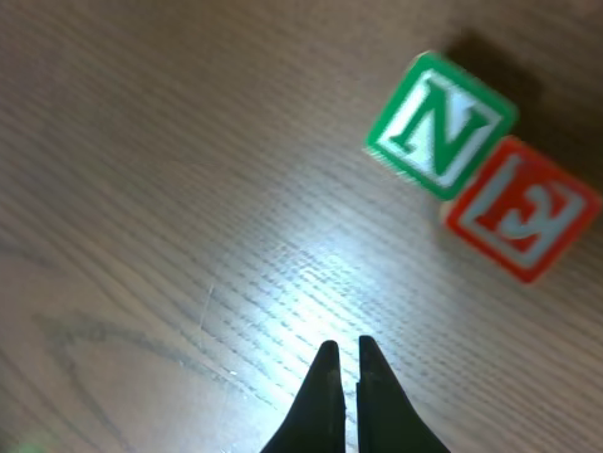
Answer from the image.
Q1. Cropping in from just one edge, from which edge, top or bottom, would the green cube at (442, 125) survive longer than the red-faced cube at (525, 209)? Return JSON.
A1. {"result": "bottom"}

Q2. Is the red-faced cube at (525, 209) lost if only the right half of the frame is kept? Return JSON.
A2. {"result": "no"}

